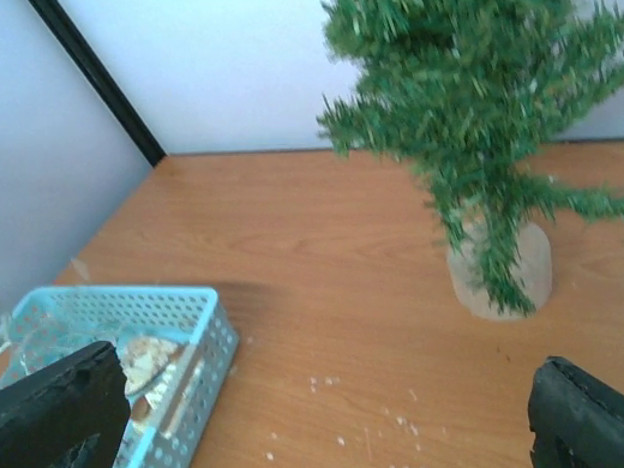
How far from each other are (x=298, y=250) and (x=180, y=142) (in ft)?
1.47

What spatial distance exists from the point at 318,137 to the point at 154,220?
1.008ft

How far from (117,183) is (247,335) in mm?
537

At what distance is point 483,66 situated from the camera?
26.1 cm

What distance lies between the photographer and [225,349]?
0.51 meters

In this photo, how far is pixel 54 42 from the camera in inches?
31.63

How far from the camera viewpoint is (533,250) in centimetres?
42.2

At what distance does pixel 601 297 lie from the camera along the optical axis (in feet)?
1.39

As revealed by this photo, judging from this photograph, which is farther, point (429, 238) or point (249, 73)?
point (249, 73)

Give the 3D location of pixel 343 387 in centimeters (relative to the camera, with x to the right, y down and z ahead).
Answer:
(3.1, 14.6, 45.8)

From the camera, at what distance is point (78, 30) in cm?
80.7

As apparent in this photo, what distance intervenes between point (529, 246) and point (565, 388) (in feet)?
1.24

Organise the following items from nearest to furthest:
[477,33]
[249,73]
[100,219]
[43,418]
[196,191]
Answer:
1. [43,418]
2. [477,33]
3. [249,73]
4. [196,191]
5. [100,219]

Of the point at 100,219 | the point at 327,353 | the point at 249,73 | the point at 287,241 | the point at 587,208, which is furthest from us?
the point at 100,219

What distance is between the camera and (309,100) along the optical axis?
0.72 m

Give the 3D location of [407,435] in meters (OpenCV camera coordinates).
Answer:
(0.081, 0.171, 0.404)

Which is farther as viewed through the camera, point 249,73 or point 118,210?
point 118,210

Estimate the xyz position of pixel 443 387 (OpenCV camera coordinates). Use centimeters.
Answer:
(11.7, 13.6, 42.1)

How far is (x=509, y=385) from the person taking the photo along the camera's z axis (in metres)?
0.40

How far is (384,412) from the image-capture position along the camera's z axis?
1.395 feet

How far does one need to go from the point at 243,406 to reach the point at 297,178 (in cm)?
35.8

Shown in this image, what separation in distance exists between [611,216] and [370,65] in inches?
7.54

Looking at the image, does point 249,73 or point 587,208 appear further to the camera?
point 249,73
